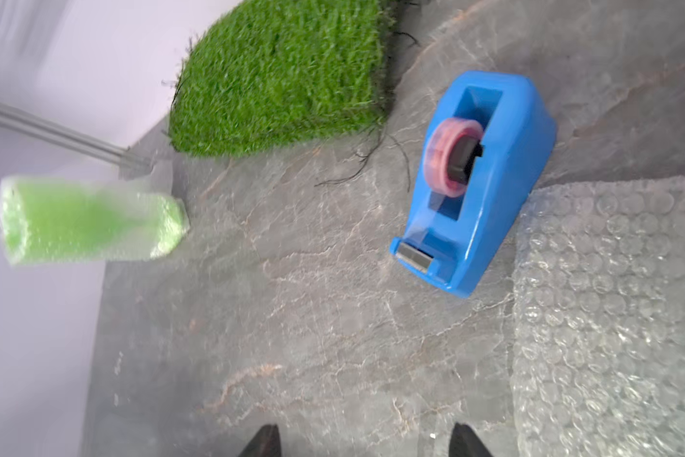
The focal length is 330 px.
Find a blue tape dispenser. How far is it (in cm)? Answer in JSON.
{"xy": [490, 140], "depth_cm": 17.1}
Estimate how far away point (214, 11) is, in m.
0.441
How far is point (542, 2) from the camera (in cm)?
21.5
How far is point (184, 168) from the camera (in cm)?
51.8
